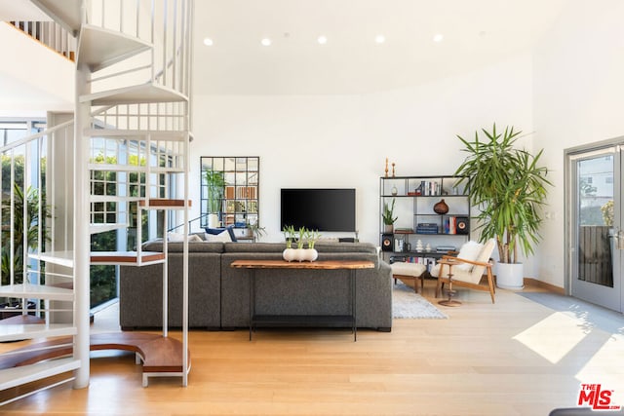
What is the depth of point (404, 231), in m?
6.365
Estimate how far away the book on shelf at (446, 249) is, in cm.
628.7
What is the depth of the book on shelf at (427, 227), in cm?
630.5
